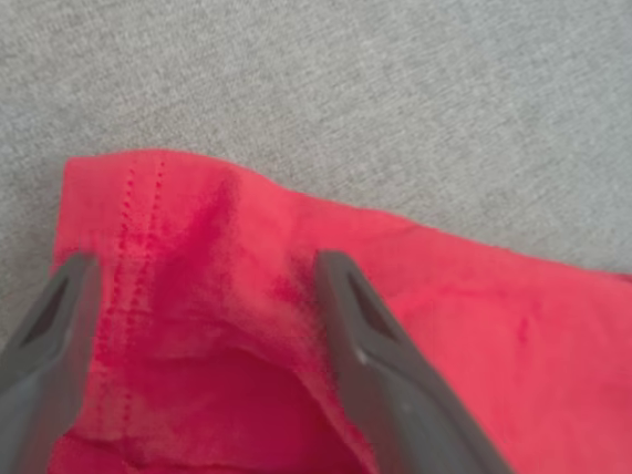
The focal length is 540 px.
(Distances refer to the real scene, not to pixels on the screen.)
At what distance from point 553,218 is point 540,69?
0.167 feet

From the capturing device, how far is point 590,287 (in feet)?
0.44

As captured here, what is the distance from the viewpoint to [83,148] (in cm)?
11.9

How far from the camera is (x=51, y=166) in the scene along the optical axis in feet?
0.38

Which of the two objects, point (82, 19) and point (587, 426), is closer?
point (82, 19)

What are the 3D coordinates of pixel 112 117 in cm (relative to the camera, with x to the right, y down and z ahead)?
(-4.7, -2.8, 12.2)

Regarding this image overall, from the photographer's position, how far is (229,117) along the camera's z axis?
13.8cm

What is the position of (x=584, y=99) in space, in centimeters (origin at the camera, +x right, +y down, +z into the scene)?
(9.5, -4.9, 21.0)

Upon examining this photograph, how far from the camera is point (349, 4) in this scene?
157mm

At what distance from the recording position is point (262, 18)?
14.3 centimetres

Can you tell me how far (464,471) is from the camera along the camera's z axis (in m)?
0.07

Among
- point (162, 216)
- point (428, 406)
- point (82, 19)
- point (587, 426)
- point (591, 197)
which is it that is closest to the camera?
point (428, 406)

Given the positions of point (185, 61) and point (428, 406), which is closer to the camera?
point (428, 406)

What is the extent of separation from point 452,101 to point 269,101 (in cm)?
6.3

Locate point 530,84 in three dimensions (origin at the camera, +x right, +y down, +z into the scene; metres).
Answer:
(0.071, -0.051, 0.195)

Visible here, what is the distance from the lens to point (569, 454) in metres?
0.15

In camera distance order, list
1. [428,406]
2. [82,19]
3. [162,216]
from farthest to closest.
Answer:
[82,19], [162,216], [428,406]

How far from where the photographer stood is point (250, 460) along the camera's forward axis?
110mm

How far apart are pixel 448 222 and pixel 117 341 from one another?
0.11 meters

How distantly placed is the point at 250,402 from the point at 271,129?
7.0 centimetres

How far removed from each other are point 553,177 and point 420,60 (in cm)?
6.6

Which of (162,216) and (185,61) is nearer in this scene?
(162,216)
